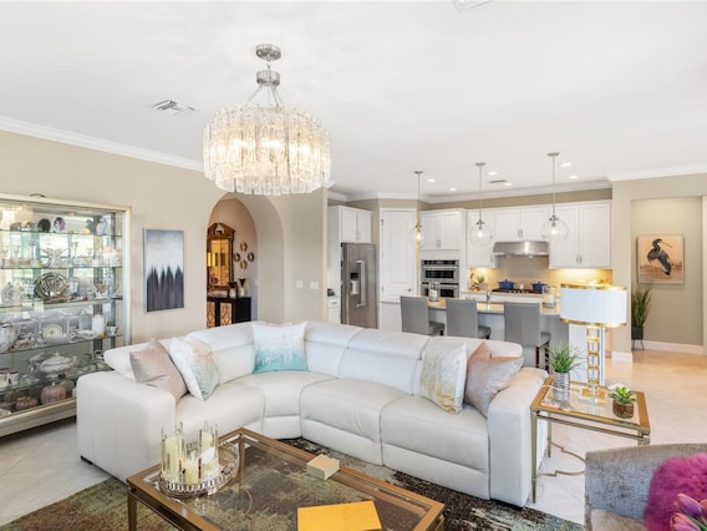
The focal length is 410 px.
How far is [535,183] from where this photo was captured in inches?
266

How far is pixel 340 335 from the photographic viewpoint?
3895mm

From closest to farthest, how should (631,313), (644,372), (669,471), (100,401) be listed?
(669,471) → (100,401) → (644,372) → (631,313)

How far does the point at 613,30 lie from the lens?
2.25 m

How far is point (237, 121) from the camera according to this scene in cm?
235

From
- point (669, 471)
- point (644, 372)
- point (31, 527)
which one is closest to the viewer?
point (669, 471)

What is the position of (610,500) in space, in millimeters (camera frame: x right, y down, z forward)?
(1084, 989, 1723)

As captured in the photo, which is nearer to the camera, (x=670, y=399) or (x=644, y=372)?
(x=670, y=399)

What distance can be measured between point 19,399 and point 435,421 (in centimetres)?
347

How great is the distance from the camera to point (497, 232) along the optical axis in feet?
24.5

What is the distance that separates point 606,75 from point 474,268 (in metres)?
5.29

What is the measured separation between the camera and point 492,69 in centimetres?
270

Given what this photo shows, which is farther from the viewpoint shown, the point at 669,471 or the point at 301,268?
the point at 301,268

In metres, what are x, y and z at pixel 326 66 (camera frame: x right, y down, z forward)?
(-0.17, -1.28, 2.63)

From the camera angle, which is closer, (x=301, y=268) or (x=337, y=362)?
(x=337, y=362)

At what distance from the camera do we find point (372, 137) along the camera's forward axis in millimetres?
4223

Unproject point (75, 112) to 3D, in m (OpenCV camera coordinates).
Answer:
(-2.33, -1.28, 3.42)

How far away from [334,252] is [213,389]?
404 centimetres

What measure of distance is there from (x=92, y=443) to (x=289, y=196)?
4.35 m

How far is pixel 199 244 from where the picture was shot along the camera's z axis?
5207 millimetres

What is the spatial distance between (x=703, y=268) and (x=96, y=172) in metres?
8.51

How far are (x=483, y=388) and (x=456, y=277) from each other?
506cm

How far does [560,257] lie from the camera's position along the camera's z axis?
6847 mm
